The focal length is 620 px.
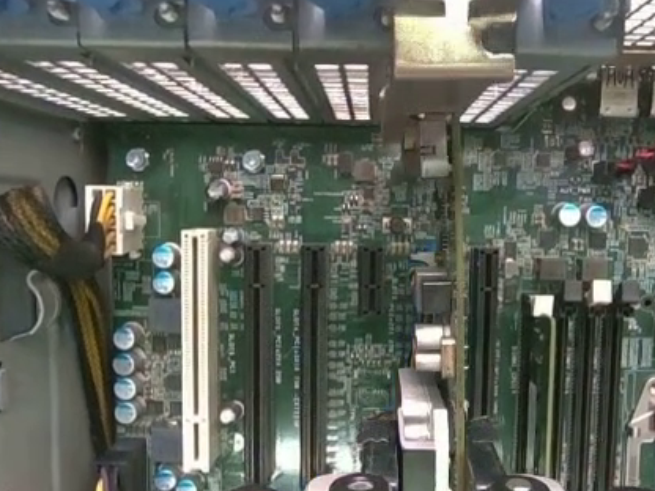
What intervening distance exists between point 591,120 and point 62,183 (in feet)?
0.611

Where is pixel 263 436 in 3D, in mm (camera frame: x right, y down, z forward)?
(-23, 71, 231)

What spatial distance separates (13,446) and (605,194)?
0.212 meters

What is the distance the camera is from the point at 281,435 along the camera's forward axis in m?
0.234

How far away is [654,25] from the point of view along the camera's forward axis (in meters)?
0.161

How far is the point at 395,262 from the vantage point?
0.227m

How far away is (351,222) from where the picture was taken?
22.8cm

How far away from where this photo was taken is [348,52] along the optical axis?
0.121m

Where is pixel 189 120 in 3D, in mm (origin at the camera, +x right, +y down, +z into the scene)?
(-48, -44, 223)

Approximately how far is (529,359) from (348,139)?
10.4 cm

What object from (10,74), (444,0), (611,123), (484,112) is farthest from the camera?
(611,123)

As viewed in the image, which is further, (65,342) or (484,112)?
(65,342)

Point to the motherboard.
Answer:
[298, 213]

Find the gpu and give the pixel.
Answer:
(424, 449)

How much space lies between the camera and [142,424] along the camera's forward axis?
9.31 inches

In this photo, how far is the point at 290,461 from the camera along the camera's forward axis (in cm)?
23.4

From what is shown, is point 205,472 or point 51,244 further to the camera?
point 205,472

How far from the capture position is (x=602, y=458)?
0.729 ft

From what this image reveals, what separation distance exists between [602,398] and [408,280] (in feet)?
0.280
